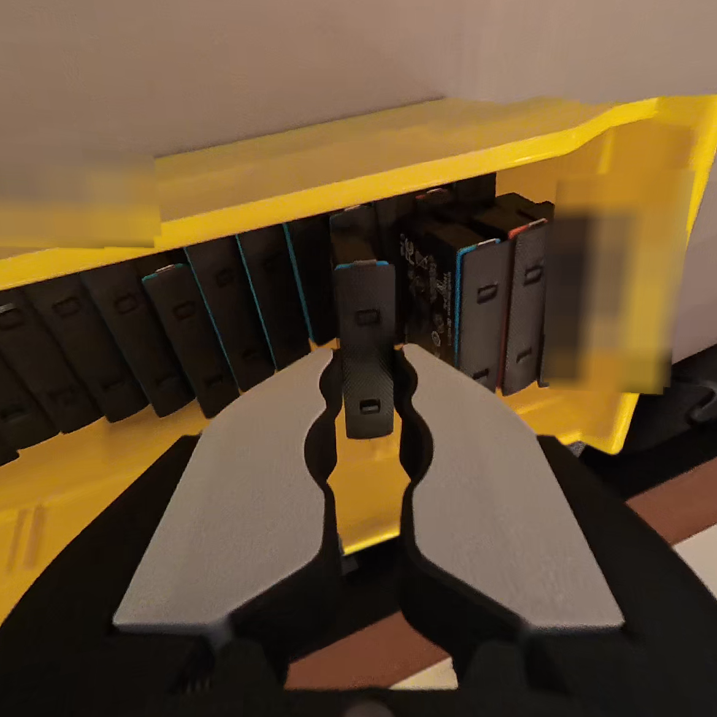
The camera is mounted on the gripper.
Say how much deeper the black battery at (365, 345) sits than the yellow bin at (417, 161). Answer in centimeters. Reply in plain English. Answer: The offset in depth of the black battery at (365, 345) relative to the yellow bin at (417, 161) is 4.5 centimeters.
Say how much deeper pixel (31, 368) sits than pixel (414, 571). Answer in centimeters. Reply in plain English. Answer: The offset in depth of pixel (31, 368) relative to pixel (414, 571) is 7.9 centimeters.
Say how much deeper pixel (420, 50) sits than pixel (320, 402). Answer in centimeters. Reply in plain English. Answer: The offset in depth of pixel (420, 50) relative to pixel (320, 402) is 7.1 centimeters.
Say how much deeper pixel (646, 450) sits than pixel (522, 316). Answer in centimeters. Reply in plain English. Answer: The offset in depth of pixel (646, 450) relative to pixel (522, 316) is 21.2 centimeters.
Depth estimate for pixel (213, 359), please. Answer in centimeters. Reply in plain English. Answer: The estimated depth of pixel (213, 359) from the camera is 16.7 centimeters.
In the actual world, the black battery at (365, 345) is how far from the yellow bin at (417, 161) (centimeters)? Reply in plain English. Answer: The real-world distance between the black battery at (365, 345) and the yellow bin at (417, 161) is approximately 5.5 centimeters.
